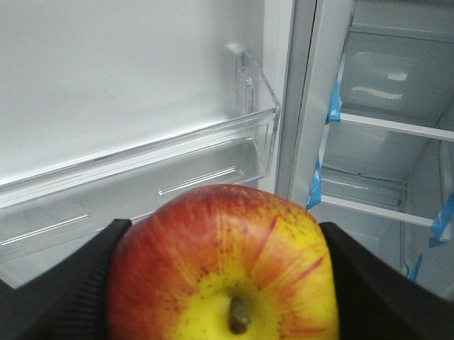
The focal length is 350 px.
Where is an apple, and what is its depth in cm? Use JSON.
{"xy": [229, 262], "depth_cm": 8.8}
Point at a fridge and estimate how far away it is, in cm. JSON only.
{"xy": [314, 103], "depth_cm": 47.9}
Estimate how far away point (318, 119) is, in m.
0.554
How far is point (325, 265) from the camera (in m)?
0.093
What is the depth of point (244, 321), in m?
0.088
